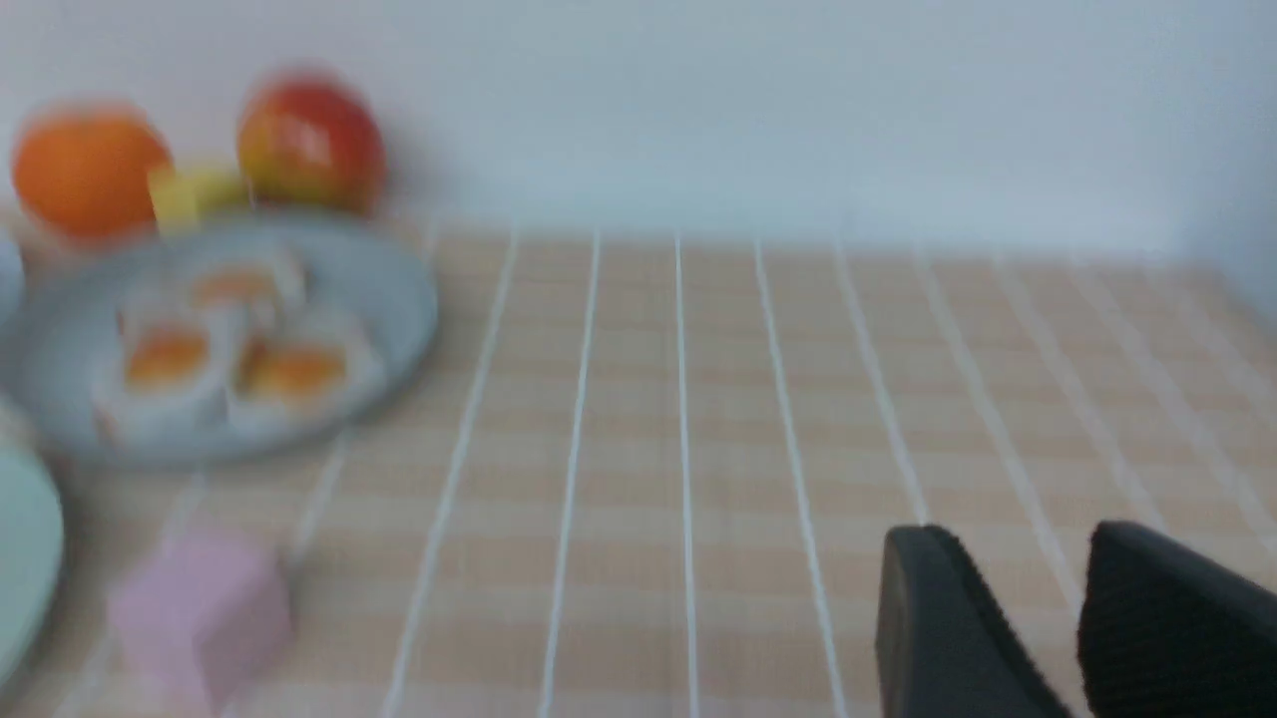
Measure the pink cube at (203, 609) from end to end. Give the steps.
True size ≈ 5.0 cm
Edges: (150, 558), (262, 667)
Size in pixels = √((262 − 150)² + (667 − 558)²) = 156 px
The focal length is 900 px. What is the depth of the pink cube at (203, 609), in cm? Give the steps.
Distance = focal length × true size / size in pixels = 900 × 5.0 / 156 = 28.8 cm
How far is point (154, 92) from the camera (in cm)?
53.8
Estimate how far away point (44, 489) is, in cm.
33.0
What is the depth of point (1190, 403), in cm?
45.2
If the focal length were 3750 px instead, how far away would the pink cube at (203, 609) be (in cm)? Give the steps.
Distance = focal length × true size / size in pixels = 3750 × 5.0 / 156 = 120.2 cm
